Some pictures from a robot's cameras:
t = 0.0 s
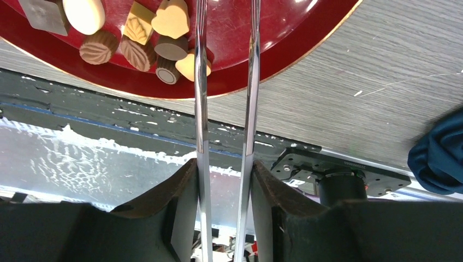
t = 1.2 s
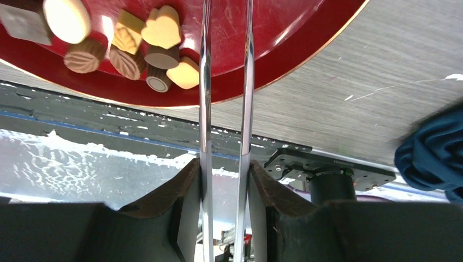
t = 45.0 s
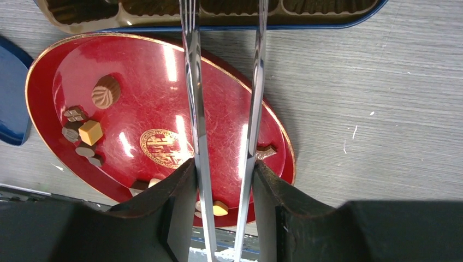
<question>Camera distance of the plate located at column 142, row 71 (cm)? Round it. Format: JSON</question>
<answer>{"answer_cm": 22}</answer>
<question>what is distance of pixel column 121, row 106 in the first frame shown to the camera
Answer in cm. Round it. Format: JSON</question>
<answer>{"answer_cm": 29}</answer>
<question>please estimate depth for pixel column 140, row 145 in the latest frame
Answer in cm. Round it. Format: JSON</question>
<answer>{"answer_cm": 30}</answer>
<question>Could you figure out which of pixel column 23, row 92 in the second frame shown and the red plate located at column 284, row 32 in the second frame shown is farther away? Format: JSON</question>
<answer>{"answer": "pixel column 23, row 92 in the second frame shown"}</answer>
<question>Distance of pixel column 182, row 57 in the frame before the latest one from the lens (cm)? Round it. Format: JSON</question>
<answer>{"answer_cm": 20}</answer>
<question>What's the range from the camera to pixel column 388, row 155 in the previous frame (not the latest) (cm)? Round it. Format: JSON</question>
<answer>{"answer_cm": 32}</answer>
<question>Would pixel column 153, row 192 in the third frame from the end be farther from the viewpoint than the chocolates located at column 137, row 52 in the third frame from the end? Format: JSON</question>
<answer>{"answer": false}</answer>
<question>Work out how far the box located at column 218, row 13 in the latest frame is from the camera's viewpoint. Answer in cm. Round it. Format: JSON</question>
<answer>{"answer_cm": 12}</answer>
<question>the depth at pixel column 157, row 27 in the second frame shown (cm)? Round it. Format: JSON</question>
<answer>{"answer_cm": 16}</answer>
